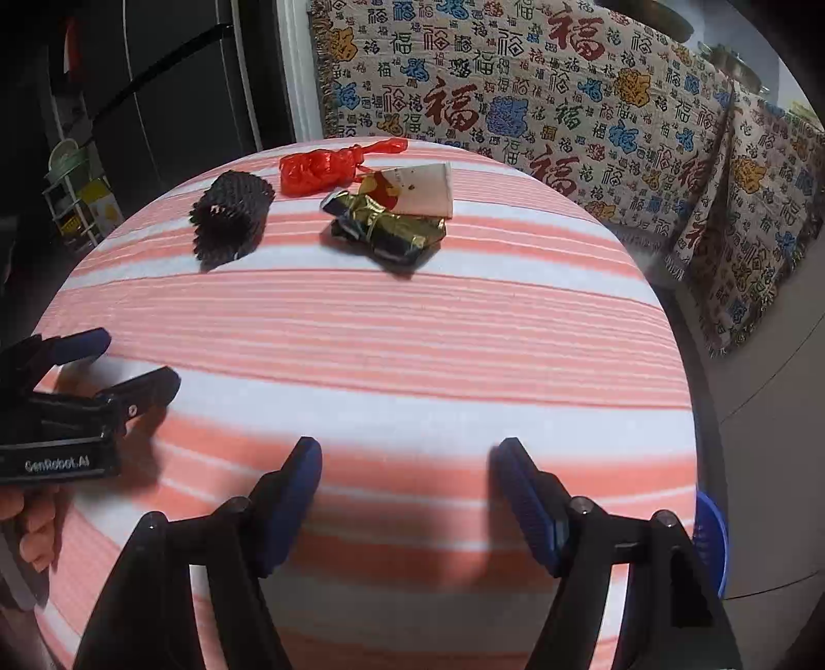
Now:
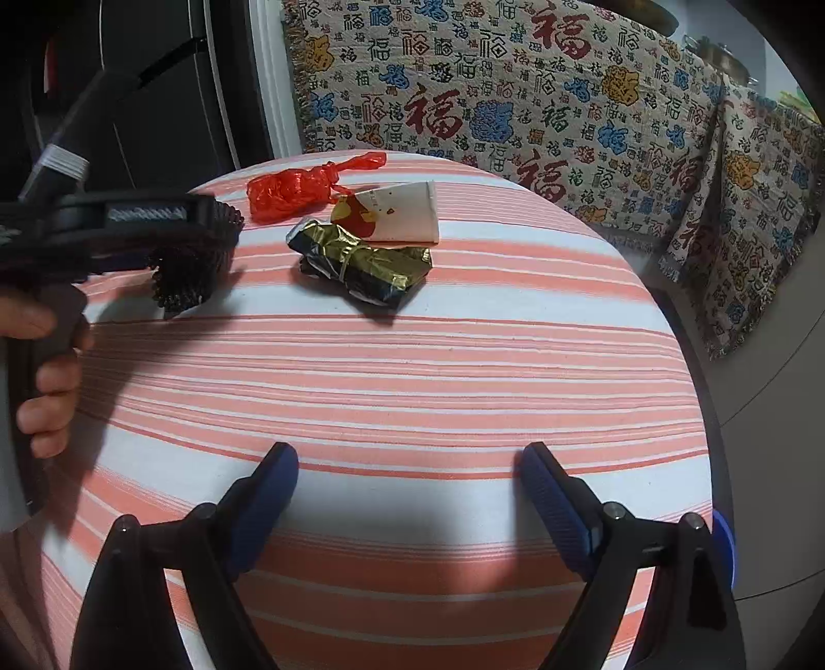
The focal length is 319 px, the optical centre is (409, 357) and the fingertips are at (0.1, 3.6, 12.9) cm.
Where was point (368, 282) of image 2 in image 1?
[392, 241]
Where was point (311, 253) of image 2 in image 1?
[343, 216]
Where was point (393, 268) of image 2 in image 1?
[413, 230]
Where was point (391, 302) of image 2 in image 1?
[410, 258]
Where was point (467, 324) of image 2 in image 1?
[475, 282]
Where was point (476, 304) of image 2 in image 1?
[484, 267]
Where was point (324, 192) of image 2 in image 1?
[350, 171]
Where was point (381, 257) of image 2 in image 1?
[403, 222]
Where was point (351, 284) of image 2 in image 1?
[377, 243]
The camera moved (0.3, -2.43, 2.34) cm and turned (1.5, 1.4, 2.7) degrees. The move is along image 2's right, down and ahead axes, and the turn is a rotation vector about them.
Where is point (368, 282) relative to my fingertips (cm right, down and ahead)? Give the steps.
Match in image 1: (392, 241)
Lens distortion: too large to triangulate
Depth by eye ~ 15.2 cm
Right of the camera = (x - centre x) * depth / focal length = (368 - 409) * 15.2 / 319 = -2.0 cm
Down from the camera = (y - centre y) * depth / focal length = (282 - 357) * 15.2 / 319 = -3.6 cm
From the fingertips = (right, down, depth) - fingertips = (-2.0, -3.6, 15.2) - (0.1, 3.6, 12.9) = (-2.1, -7.2, 2.3) cm
Would closing now pinch that exact spot? no
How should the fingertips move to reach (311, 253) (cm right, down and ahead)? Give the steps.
Match in image 1: (343, 216)
Lens distortion: too large to triangulate
Depth by eye ~ 15.7 cm
Right of the camera ~ -5.2 cm
Down from the camera ~ -5.5 cm
From the fingertips = (right, down, depth) - fingertips = (-5.2, -5.5, 15.7) - (0.1, 3.6, 12.9) = (-5.3, -9.1, 2.8) cm
Would closing now pinch that exact spot? no
